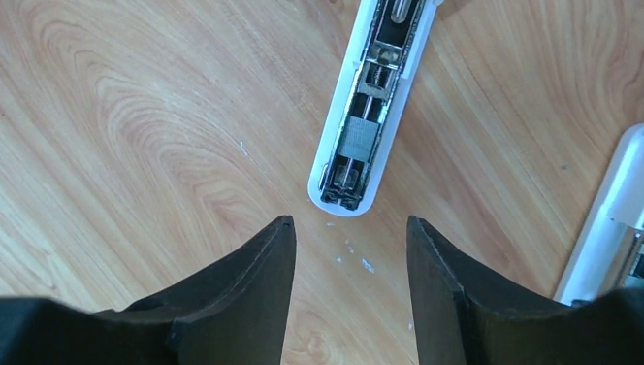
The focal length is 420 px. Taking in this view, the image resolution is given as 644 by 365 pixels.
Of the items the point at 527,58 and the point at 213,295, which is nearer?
the point at 213,295

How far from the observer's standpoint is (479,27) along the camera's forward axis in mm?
171

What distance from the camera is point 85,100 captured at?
19.0 centimetres

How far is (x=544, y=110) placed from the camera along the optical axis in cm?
17.6

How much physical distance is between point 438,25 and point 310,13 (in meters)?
0.054

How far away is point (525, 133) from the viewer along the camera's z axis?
178mm

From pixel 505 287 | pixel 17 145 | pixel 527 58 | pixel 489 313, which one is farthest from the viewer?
pixel 17 145

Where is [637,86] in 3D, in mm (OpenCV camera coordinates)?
(138, -42, 170)

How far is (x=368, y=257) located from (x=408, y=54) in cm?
9.5

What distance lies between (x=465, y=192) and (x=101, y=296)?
0.181m

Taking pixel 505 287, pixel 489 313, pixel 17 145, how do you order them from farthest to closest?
pixel 17 145, pixel 505 287, pixel 489 313

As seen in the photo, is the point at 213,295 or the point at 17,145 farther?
the point at 17,145

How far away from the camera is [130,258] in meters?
0.205

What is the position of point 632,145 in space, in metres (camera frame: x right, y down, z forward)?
(0.132, -0.016, 0.166)

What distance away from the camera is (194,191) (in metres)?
0.195

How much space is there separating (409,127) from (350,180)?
4.0cm

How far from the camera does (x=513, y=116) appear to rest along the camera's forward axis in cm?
17.7

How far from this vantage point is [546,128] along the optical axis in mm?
177

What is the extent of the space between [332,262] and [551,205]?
105mm

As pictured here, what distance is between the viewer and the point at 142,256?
204 mm

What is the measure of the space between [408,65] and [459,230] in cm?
8.2

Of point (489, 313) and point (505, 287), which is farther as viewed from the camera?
point (505, 287)

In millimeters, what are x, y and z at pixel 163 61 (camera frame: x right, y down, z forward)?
(-68, -52, 184)
